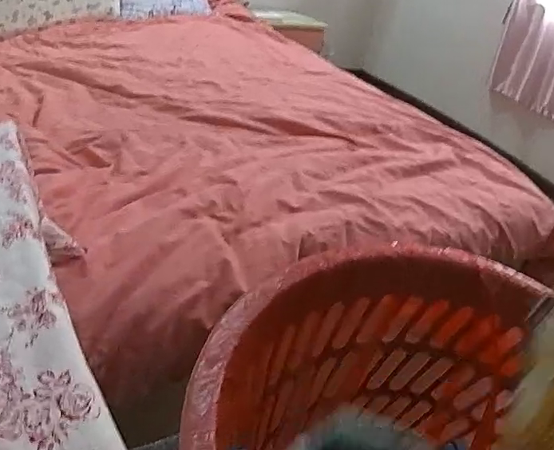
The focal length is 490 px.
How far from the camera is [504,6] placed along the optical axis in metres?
2.26

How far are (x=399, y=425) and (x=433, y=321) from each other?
0.11 meters

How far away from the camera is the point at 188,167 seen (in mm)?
885

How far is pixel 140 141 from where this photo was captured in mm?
970

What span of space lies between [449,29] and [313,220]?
2.35m

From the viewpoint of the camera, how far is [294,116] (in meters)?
1.16

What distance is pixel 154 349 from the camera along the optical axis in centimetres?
58.3

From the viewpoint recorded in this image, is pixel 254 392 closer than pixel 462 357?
Yes

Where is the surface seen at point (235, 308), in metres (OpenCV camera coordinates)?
(-0.021, 0.041, 0.246)

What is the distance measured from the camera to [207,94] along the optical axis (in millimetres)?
1257

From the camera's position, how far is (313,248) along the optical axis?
2.346 ft

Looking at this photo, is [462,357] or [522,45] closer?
[462,357]

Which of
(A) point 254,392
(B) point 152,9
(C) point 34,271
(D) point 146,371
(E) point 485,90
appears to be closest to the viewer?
(C) point 34,271

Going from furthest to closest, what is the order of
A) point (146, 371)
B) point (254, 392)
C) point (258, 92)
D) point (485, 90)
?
1. point (485, 90)
2. point (258, 92)
3. point (146, 371)
4. point (254, 392)

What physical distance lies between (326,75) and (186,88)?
480 mm

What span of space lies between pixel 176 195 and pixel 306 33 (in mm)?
1914

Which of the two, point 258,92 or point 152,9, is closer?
point 258,92

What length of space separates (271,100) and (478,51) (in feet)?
5.71

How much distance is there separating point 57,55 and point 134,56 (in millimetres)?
291

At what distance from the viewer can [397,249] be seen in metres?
0.30

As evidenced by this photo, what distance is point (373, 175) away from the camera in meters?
0.94

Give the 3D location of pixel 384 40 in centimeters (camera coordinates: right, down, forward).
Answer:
(64.4, -122.5, 300.3)

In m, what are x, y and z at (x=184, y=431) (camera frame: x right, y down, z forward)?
(-0.040, 0.081, 0.184)
